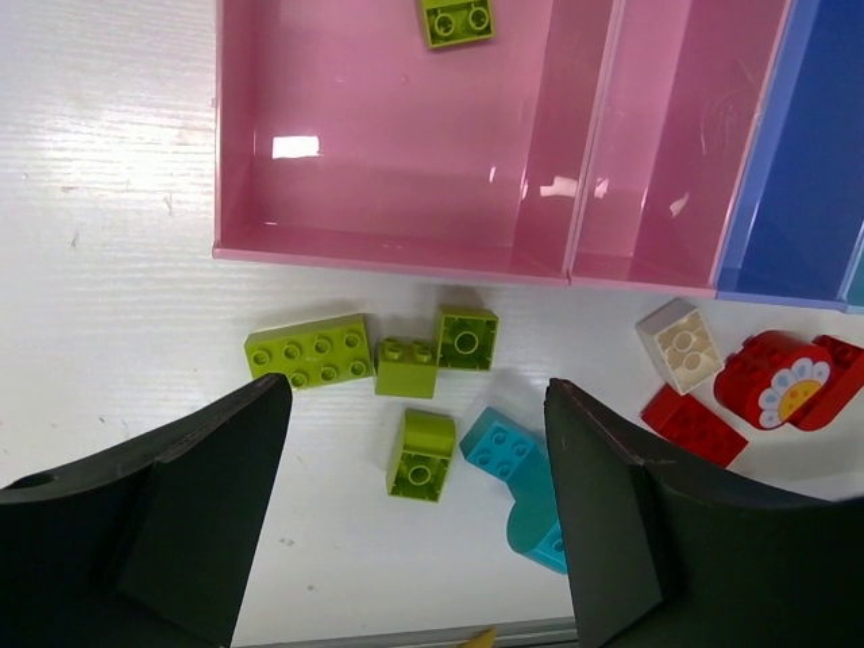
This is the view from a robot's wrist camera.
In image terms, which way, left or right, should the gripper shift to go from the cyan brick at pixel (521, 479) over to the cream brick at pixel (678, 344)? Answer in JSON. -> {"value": "right"}
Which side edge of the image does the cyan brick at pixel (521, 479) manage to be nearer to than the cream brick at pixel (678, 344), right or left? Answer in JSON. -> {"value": "left"}
